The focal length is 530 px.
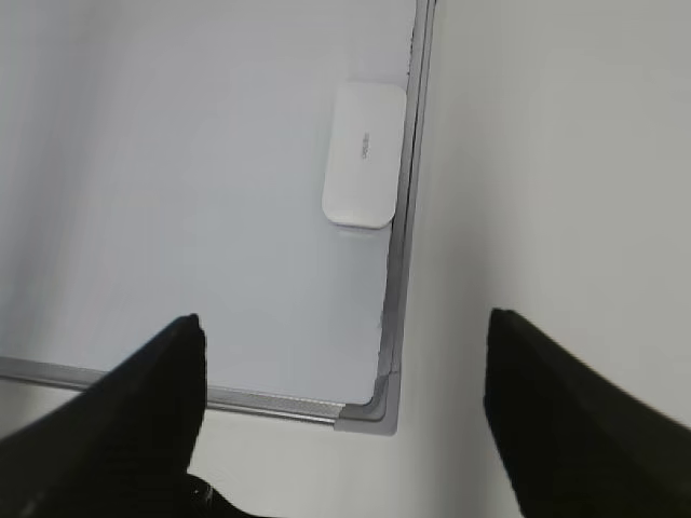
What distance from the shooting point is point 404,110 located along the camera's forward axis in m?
0.48

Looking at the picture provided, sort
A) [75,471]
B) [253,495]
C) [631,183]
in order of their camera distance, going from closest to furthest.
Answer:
[75,471]
[253,495]
[631,183]

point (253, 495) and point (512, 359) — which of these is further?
point (253, 495)

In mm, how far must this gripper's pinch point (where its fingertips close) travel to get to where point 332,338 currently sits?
313

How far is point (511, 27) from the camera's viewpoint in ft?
1.68

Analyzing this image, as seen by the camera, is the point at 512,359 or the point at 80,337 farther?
the point at 80,337

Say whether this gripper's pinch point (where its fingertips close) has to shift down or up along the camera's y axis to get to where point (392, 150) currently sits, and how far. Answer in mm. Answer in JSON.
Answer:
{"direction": "up", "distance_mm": 102}

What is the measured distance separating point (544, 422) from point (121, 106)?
507 mm

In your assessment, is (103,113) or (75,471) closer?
(75,471)

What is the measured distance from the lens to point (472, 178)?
47.0cm

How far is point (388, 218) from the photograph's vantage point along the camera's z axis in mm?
447

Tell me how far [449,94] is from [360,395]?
0.926 feet

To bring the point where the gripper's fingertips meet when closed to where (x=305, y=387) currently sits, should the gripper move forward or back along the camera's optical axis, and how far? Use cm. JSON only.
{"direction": "forward", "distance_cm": 29.8}

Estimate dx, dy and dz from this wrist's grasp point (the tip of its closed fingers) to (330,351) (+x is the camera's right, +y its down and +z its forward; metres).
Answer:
(-0.013, 0.065, 0.304)

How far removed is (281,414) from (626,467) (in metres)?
0.38

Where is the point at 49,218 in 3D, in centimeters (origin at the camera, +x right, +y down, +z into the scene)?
(-26.6, -1.9, 47.6)

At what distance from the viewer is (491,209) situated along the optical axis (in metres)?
0.46

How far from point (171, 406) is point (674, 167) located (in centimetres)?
49.0

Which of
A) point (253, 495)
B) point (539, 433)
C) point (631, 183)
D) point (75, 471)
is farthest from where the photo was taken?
point (631, 183)

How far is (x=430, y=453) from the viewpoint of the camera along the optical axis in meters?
0.41

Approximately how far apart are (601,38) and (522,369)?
0.50 m

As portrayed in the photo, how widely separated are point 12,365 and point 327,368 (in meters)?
0.26

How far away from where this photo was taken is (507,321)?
0.366 ft

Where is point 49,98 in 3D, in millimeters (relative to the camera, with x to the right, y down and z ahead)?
(-286, -135, 511)

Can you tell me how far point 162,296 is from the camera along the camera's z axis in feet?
1.47

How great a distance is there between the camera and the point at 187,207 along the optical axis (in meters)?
0.47

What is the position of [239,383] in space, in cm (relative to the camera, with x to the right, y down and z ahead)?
(-8.7, 11.6, 42.5)
